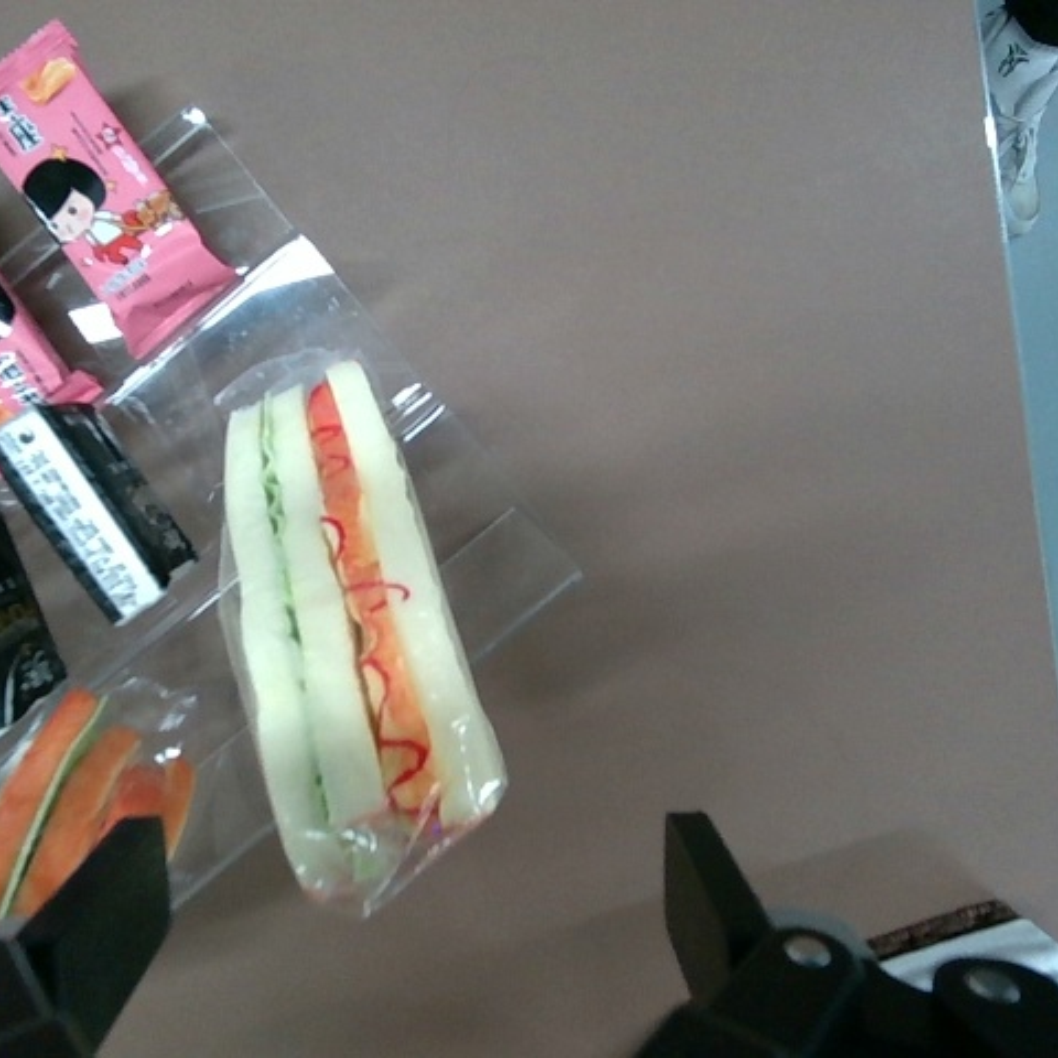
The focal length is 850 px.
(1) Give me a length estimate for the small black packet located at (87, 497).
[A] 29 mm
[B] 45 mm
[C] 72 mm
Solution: [C]
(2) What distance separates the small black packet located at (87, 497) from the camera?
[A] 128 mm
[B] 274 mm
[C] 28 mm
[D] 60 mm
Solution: [B]
